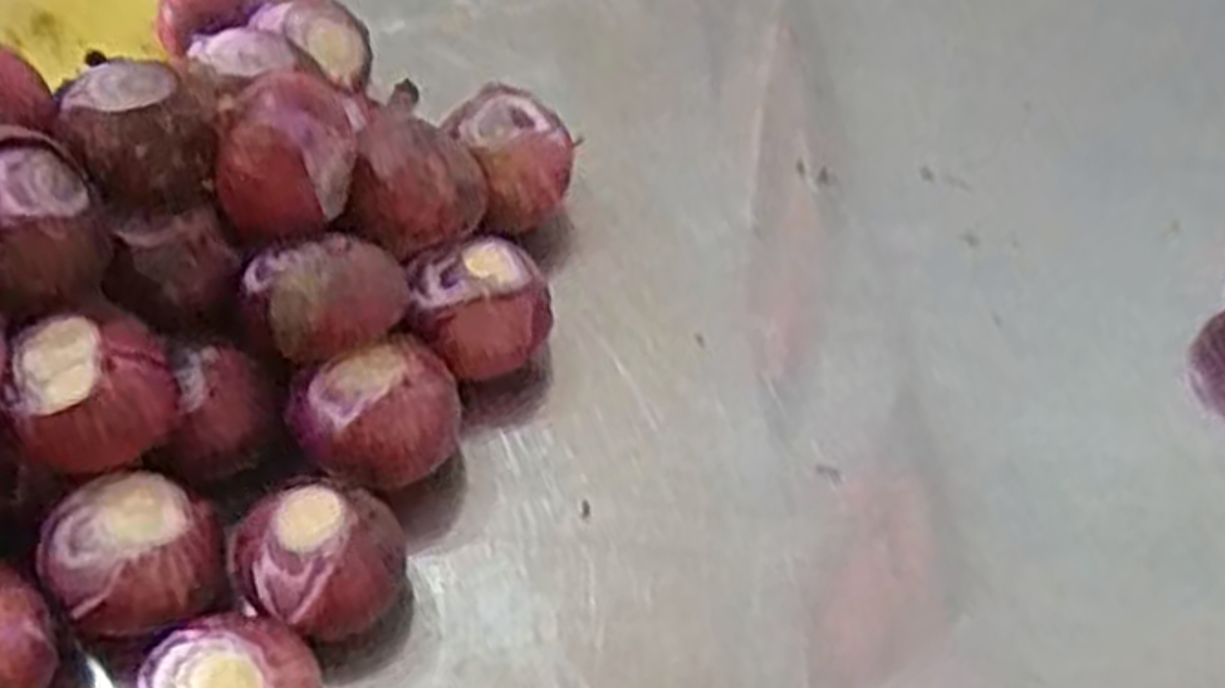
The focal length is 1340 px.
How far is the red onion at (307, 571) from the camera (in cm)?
42.4
